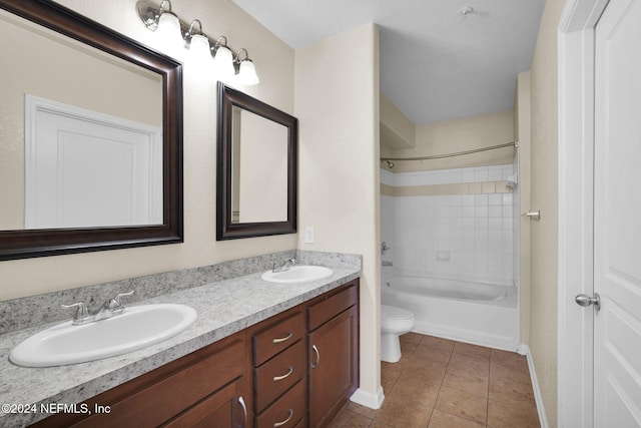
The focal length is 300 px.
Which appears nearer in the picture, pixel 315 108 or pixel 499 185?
pixel 315 108

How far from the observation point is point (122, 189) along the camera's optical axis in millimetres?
1254

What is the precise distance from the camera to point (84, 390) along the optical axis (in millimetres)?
680

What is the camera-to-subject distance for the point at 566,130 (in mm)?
1183

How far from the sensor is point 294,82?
2.24m

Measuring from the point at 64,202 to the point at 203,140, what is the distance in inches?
26.9

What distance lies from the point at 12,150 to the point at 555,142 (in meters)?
2.11

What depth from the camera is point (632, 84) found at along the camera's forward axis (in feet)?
2.78

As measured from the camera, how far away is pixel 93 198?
1166 millimetres

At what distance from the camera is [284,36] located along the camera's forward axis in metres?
2.09

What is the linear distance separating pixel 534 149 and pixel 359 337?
1.84 meters

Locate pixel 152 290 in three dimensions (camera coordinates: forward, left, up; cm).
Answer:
(132, 74, -34)

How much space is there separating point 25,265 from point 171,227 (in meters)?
0.51

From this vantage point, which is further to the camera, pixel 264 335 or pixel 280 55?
pixel 280 55

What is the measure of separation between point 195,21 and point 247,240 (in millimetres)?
1179

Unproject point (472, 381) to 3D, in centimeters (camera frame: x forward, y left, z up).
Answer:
(217, -110, -122)

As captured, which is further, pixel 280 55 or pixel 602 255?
pixel 280 55

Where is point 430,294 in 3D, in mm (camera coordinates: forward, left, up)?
(3590, -1319, -964)

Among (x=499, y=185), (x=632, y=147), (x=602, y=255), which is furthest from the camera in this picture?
(x=499, y=185)

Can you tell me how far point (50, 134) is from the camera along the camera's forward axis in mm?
1064

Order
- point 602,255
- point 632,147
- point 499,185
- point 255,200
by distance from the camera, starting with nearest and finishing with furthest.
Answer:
point 632,147 < point 602,255 < point 255,200 < point 499,185

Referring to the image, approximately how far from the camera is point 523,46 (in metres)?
2.13

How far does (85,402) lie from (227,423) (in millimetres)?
507
